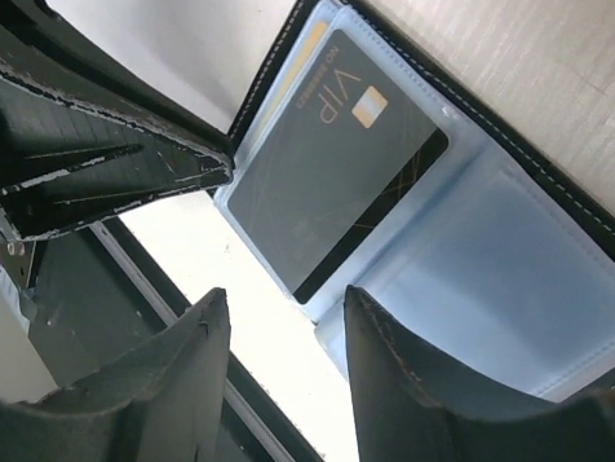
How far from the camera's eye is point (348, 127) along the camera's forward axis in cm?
16.5

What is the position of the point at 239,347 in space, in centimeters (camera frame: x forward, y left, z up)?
(23.6, 3.2, -5.5)

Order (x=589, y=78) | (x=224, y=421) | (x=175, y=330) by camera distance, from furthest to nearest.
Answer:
(x=224, y=421) > (x=589, y=78) > (x=175, y=330)

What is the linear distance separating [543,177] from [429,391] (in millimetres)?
87

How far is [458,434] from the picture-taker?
49mm

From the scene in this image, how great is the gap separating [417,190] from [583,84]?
0.168 ft

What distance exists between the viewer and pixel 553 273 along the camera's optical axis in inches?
5.39

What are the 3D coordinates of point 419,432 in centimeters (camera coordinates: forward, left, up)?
(6.2, -1.4, -2.5)

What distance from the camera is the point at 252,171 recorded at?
0.653 ft

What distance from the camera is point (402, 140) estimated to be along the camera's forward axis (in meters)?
0.153

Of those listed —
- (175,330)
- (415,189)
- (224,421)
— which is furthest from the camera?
(224,421)

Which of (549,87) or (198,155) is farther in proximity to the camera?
(198,155)

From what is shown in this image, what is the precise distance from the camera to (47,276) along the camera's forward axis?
343mm

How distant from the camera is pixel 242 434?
24.7 cm

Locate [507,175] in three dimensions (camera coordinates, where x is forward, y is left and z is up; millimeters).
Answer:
(141, -55, 15)

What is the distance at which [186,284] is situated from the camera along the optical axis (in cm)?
25.3

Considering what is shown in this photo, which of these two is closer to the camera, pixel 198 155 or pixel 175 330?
pixel 175 330

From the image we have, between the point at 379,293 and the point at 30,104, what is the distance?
12.7cm

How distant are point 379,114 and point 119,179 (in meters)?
0.095

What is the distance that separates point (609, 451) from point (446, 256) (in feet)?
0.414

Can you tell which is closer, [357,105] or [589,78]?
[589,78]

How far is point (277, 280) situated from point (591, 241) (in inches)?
4.35

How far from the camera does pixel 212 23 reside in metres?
0.209
